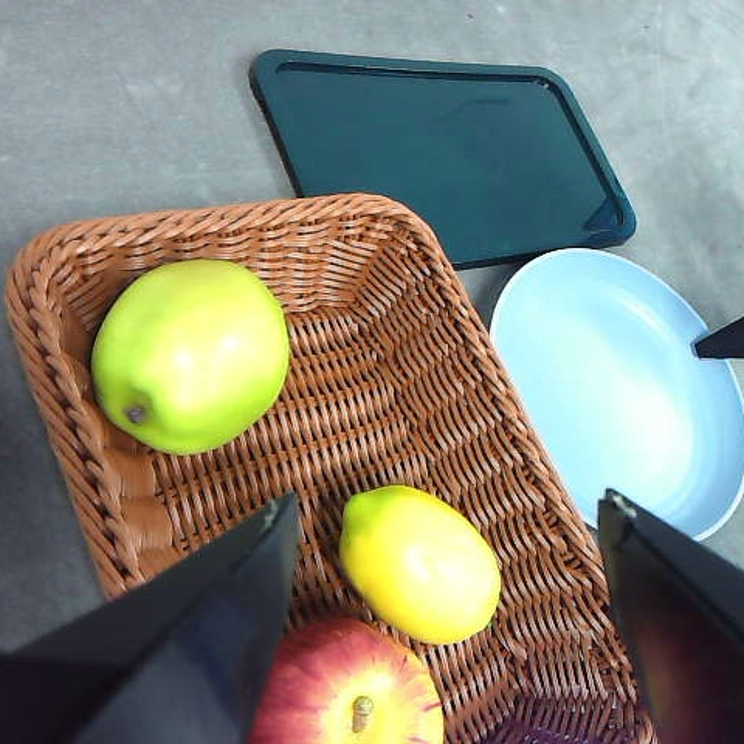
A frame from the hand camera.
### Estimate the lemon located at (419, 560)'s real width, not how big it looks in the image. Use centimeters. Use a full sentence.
To fit around the lemon located at (419, 560), the fingers should spread 5.4 centimeters.

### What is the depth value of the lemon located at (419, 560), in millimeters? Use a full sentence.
Seen from the camera, the lemon located at (419, 560) lies at a depth of 285 millimeters.

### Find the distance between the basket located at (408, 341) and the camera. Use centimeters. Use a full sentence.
The z-distance from the camera to the basket located at (408, 341) is 37.6 centimeters.

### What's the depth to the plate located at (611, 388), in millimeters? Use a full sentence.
The plate located at (611, 388) appears at a camera distance of 475 millimeters.

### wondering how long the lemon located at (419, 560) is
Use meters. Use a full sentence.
The estimate for the length of the lemon located at (419, 560) is 0.078 meters.

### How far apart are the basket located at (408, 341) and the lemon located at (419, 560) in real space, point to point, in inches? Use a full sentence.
A straight line from the basket located at (408, 341) to the lemon located at (419, 560) would be 5.1 inches long.

